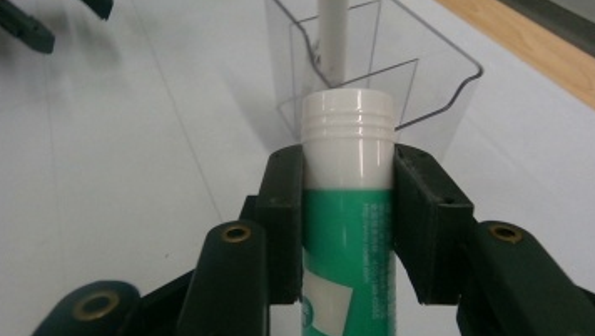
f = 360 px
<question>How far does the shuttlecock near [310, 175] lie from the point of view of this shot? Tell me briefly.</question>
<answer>I can't answer that: there isn't a shuttlecock in the photo.</answer>
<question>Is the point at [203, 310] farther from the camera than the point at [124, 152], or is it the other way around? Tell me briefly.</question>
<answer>The point at [124, 152] is the farther one.</answer>
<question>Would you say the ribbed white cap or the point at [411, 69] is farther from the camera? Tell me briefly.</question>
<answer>The point at [411, 69].</answer>
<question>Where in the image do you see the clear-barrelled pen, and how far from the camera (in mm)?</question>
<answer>I'd need a view that shows the clear-barrelled pen, and this one doesn't.</answer>
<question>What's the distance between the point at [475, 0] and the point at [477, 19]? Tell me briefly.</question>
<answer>Roughly 43 mm.</answer>
